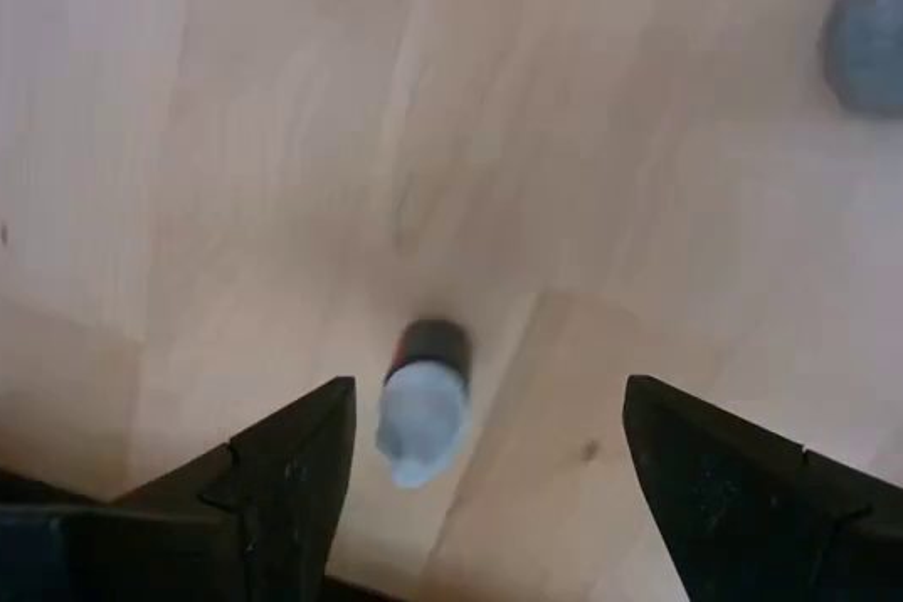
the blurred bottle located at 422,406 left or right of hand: left
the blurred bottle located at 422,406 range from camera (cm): 10
